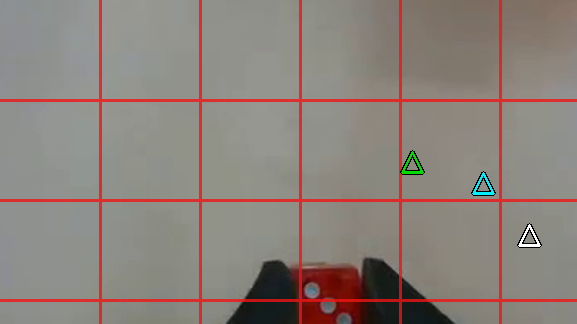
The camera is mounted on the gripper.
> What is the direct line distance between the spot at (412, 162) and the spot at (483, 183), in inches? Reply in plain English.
I'd say 1.0 inches.
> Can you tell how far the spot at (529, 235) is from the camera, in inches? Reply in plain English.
Somewhere near 7.5 inches.
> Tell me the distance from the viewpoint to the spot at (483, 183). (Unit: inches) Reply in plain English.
Roughly 7.5 inches from the viewpoint.
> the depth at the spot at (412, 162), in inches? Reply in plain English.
The camera is 7.5 inches from the spot at (412, 162).
